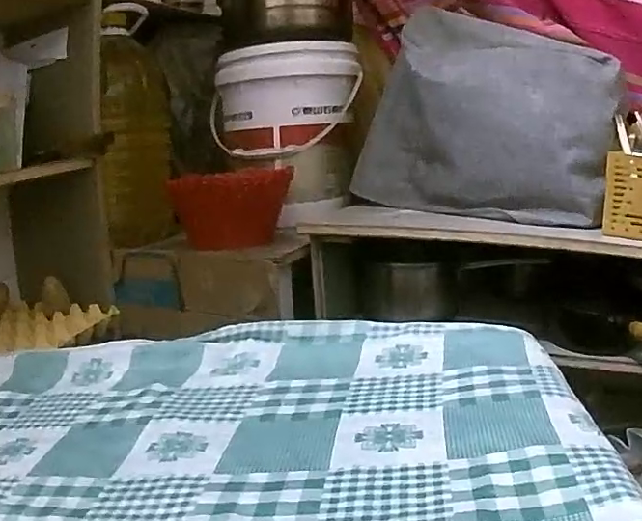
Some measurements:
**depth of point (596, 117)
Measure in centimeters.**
84.3

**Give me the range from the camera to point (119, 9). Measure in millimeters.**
1062

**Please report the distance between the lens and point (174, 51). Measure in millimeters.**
1255

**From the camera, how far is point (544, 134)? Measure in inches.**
34.5

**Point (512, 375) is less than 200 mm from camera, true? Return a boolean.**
False

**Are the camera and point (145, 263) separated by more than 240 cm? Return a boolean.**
False

